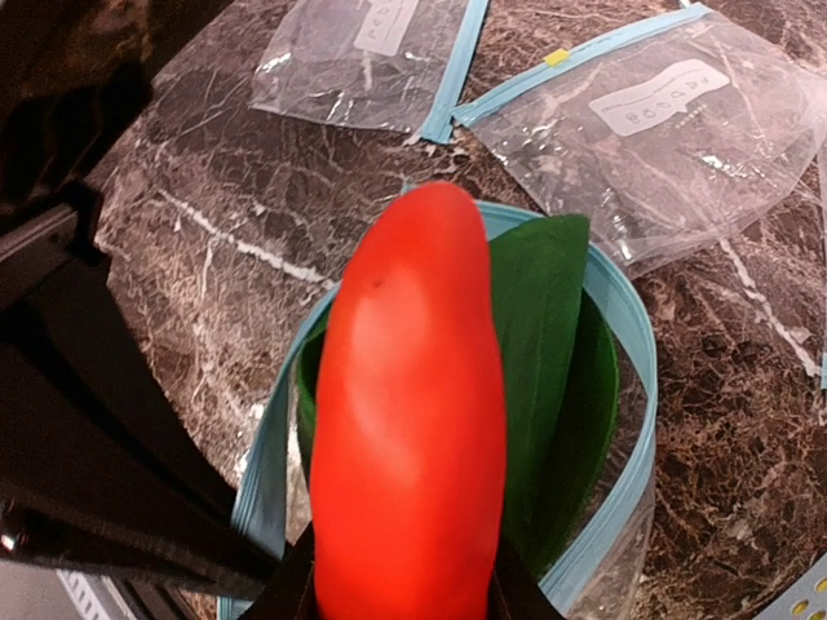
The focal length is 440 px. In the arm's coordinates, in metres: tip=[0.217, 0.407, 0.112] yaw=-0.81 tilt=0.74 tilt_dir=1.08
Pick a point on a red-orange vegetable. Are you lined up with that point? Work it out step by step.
Red-orange vegetable: pixel (408, 448)
Spot straight below the gripper: (403, 535)
Offset right in the image ≈ 0.014 m
Offset up in the image ≈ 0.024 m
Image right, in the arm's axes = (cos(yaw), sin(yaw)) = (cos(-0.81), sin(-0.81)) = (0.689, -0.724)
Image up, in the arm's axes = (-sin(yaw), cos(yaw)) = (0.724, 0.689)
Move = offset right × image right + offset up × image up = 0.014 × (0.689, -0.724) + 0.024 × (0.724, 0.689) = (0.027, 0.006) m
New position = tip + move = (0.217, 0.407) + (0.027, 0.006) = (0.244, 0.413) m
Distance to move = √(0.027² + 0.006²) = 0.028 m
Lined up (within 0.02 m)? 0.028 ≥ 0.02, so no
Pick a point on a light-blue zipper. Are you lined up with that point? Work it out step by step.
Light-blue zipper: pixel (644, 29)
Spot straight below the gripper: (403, 535)
Offset right in the image ≈ 0.130 m
Offset up in the image ≈ 0.245 m
Image right, in the arm's axes = (cos(yaw), sin(yaw)) = (cos(-0.81), sin(-0.81)) = (0.689, -0.724)
Image up, in the arm's axes = (-sin(yaw), cos(yaw)) = (0.724, 0.689)
Move = offset right × image right + offset up × image up = 0.130 × (0.689, -0.724) + 0.245 × (0.724, 0.689) = (0.267, 0.075) m
New position = tip + move = (0.217, 0.407) + (0.267, 0.075) = (0.484, 0.482) m
Distance to move = √(0.267² + 0.075²) = 0.277 m
Lined up (within 0.02 m)? 0.277 ≥ 0.02, so no
